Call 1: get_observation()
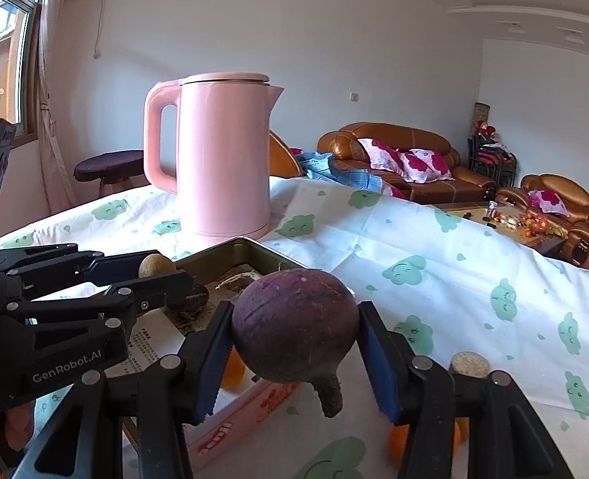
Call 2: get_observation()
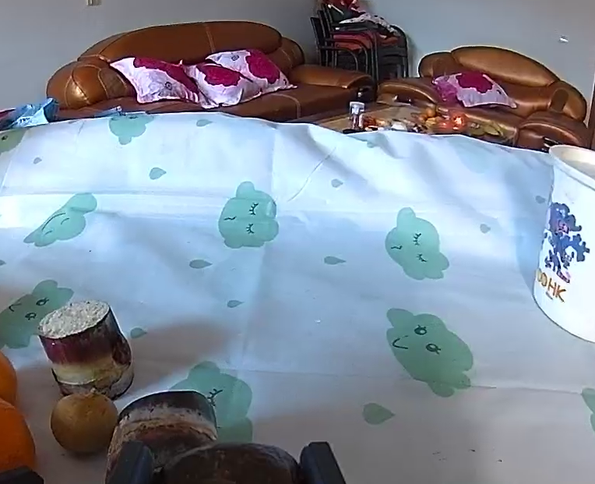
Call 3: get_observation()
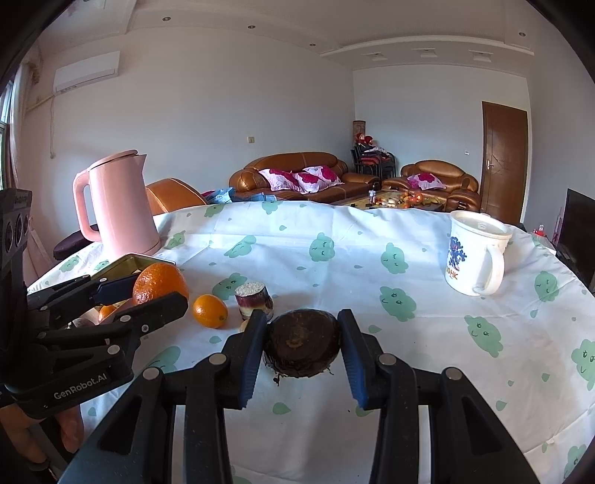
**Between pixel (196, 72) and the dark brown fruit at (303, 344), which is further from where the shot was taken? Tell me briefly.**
The more distant is pixel (196, 72).

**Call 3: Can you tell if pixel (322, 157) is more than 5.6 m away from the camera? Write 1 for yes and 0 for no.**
0

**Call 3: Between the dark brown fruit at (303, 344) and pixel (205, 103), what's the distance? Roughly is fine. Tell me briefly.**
My estimate is 3.0 m.

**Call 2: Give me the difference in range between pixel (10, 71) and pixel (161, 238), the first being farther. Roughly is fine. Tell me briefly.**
The gap is 1.9 m.

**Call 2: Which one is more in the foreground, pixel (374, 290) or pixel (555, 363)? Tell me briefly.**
Pixel (555, 363), by the look of it.

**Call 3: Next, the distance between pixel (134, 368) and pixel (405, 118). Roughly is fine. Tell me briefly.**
Just about 4.6 m.

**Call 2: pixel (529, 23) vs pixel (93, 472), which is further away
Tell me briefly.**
That's pixel (529, 23).

